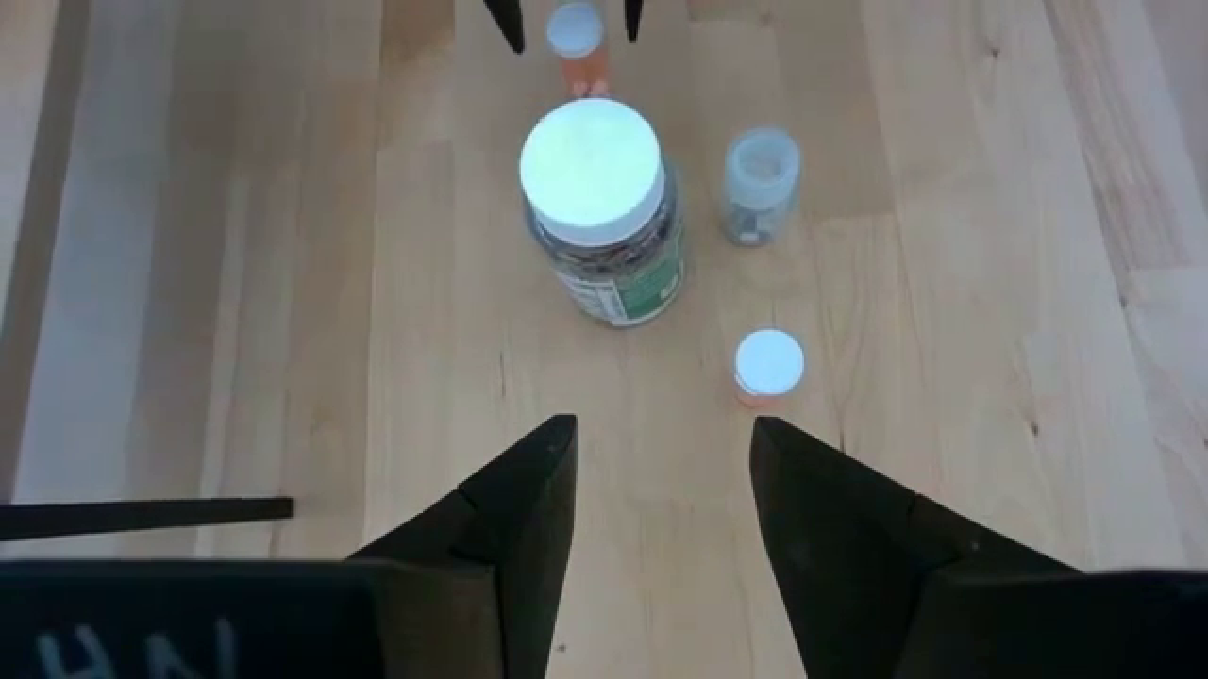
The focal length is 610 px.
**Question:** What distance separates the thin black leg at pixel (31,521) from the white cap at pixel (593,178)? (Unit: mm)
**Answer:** About 207 mm

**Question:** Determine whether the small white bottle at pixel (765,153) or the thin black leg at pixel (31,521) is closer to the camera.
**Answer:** The thin black leg

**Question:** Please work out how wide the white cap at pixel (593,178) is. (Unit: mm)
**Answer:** About 50 mm

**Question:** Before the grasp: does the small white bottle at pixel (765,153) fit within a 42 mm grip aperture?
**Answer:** Yes

